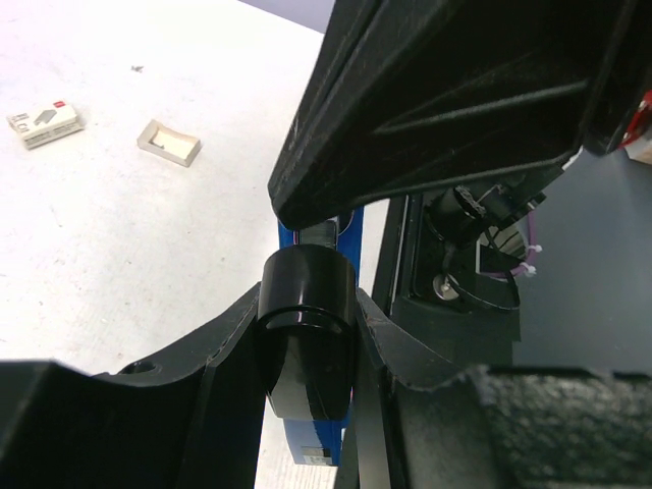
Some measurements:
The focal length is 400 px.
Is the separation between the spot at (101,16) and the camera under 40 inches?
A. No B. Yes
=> B. Yes
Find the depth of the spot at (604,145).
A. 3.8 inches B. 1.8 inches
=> A. 3.8 inches
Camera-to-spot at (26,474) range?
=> 1.1 inches.
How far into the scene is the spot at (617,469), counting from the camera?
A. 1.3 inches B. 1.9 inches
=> A. 1.3 inches
